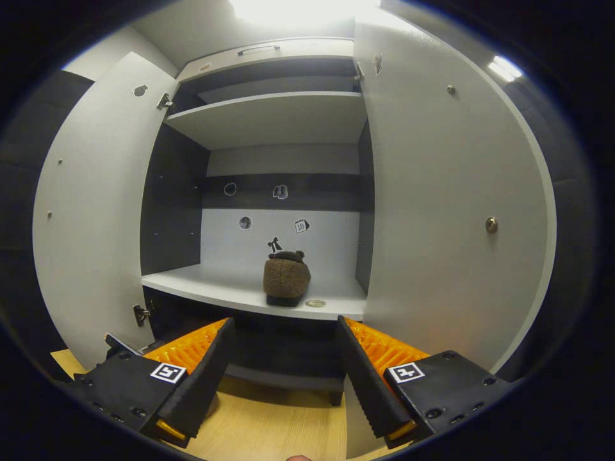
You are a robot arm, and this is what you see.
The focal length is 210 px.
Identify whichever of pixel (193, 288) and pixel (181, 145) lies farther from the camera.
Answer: pixel (181, 145)
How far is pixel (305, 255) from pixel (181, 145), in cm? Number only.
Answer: 54.6
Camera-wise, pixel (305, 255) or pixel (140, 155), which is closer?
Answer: pixel (140, 155)
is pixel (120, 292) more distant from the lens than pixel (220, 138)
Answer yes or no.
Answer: no
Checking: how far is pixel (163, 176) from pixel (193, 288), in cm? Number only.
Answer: 34.7
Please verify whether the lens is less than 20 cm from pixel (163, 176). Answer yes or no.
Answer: no
